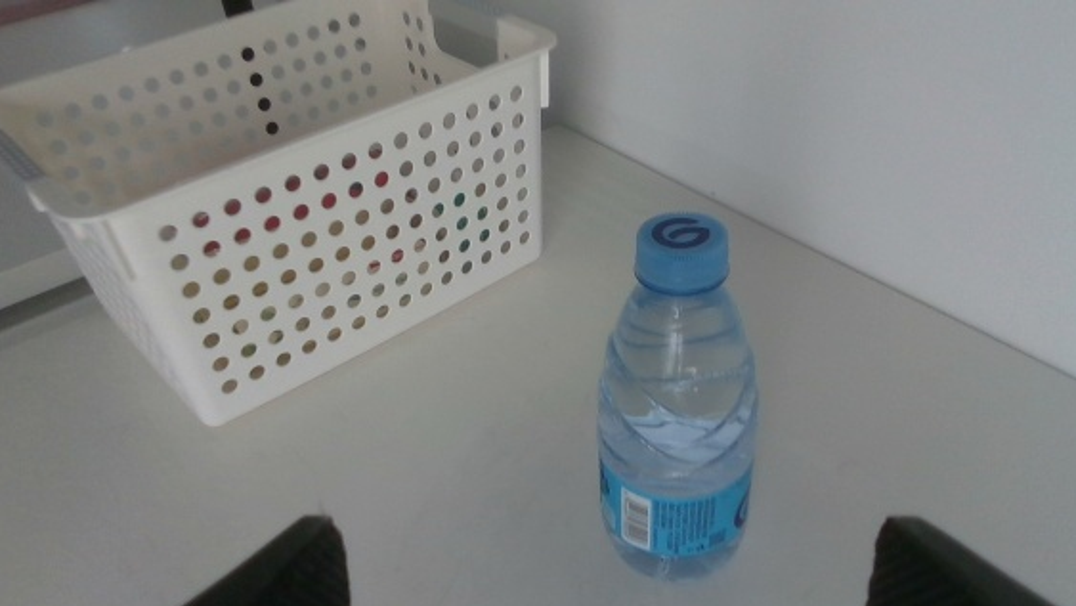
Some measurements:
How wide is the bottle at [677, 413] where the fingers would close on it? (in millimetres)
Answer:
around 59 mm
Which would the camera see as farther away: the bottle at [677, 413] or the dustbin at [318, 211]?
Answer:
the dustbin
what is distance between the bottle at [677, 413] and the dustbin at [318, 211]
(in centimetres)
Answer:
around 22.9 cm
